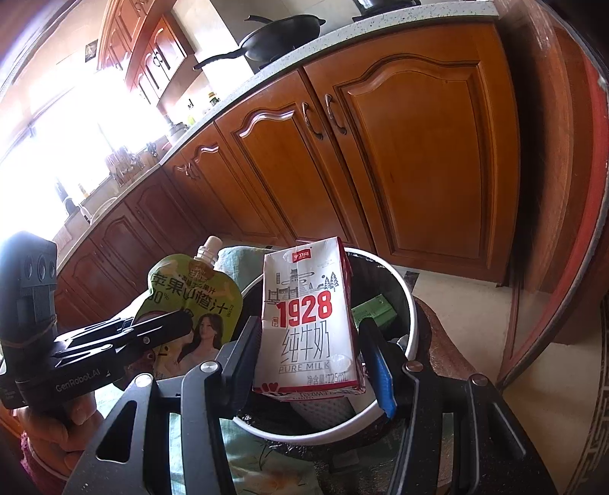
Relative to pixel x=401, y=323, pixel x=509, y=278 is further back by 13.0 inches.
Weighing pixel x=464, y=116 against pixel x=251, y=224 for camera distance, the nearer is pixel x=464, y=116.
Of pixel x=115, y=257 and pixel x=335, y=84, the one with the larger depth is pixel x=115, y=257.
